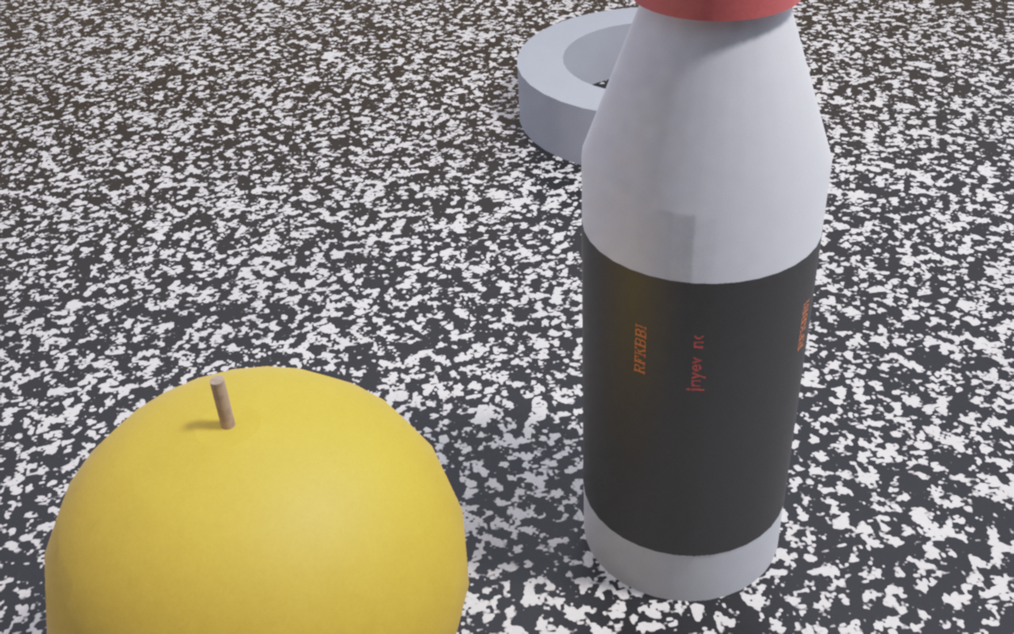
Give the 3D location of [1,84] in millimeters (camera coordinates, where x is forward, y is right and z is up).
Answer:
(513, -237, 109)

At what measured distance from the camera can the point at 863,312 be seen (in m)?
0.335

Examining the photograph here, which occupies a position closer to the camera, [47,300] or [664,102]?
[664,102]

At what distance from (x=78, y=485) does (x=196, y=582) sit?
36 millimetres

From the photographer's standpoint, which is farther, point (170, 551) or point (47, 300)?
point (47, 300)

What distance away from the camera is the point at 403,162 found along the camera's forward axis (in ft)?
1.409

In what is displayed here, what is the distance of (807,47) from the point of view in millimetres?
505

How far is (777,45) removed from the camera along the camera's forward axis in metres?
0.184

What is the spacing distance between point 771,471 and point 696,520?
0.019 m

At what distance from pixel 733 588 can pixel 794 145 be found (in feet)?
0.356

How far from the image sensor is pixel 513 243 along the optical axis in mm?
377

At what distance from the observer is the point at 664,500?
0.758 feet

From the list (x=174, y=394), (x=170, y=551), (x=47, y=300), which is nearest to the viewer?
(x=170, y=551)

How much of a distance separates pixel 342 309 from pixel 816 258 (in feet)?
0.588

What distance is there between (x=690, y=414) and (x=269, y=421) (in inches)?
3.20

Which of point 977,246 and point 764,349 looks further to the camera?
point 977,246

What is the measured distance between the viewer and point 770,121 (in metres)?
0.187

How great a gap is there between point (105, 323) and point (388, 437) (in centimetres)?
18.3

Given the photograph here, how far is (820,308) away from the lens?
1.108 ft

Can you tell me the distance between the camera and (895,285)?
1.135ft

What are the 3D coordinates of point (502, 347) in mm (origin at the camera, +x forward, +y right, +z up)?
(329, -1, -9)

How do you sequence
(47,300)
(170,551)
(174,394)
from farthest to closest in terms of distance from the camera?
(47,300) > (174,394) > (170,551)

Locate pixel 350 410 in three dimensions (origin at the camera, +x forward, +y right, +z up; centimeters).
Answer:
(20.2, -2.9, -1.7)
